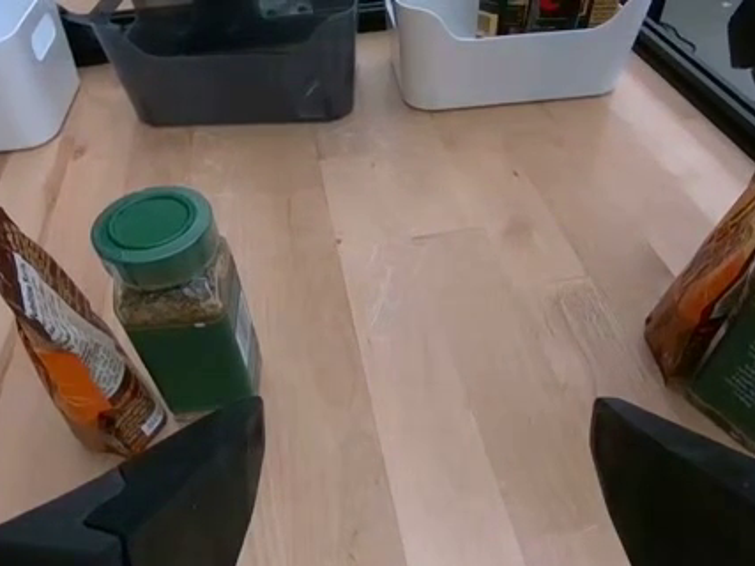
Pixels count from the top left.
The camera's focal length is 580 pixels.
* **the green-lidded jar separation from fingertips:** 0.142 metres
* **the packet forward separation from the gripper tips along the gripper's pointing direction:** 0.094 metres
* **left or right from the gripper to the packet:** left
